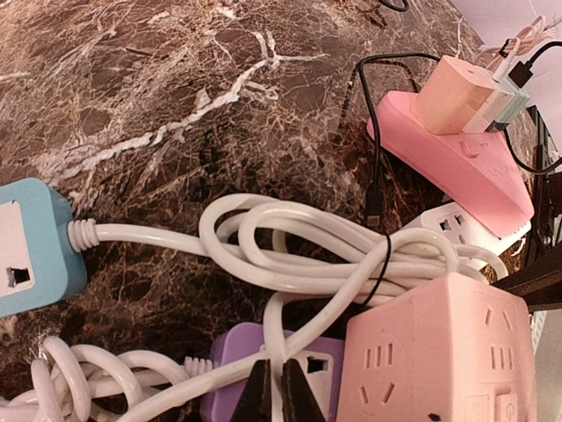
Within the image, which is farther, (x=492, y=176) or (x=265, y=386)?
(x=492, y=176)

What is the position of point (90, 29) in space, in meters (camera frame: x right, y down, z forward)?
(-0.109, -0.109, 0.134)

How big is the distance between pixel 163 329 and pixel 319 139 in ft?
0.447

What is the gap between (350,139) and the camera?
0.618 ft

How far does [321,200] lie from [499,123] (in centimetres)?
16.0

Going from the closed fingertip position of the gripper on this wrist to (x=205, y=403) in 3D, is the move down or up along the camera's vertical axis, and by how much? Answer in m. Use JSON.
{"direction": "down", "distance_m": 0.023}

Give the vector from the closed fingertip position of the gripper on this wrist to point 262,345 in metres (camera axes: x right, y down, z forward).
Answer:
(-0.007, -0.002, 0.016)

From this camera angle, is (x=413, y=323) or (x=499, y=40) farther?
(x=499, y=40)

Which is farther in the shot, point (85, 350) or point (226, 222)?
point (226, 222)

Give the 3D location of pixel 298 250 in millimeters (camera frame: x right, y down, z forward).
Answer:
(13, 20, 158)

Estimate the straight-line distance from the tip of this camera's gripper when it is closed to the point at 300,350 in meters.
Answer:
0.017

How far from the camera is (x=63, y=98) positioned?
0.407 ft

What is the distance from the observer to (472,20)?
1.167ft

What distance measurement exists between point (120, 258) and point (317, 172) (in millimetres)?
116

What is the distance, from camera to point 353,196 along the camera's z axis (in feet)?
0.593

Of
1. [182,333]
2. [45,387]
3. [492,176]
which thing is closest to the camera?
[45,387]

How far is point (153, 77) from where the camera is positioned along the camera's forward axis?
14.5 cm

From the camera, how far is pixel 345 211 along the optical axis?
177 mm

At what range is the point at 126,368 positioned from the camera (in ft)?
0.306

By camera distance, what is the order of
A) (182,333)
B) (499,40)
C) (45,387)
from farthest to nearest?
1. (499,40)
2. (182,333)
3. (45,387)

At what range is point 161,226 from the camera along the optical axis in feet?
0.445

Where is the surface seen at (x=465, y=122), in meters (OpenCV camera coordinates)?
(0.120, -0.056, 0.157)

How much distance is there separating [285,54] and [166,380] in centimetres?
19.6

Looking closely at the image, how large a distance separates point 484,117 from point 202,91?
7.10 inches

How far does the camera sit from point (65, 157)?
4.78 inches

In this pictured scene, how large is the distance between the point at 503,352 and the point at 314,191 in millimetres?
126

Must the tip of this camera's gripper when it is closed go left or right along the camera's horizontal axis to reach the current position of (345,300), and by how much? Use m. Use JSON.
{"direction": "right", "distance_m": 0.026}
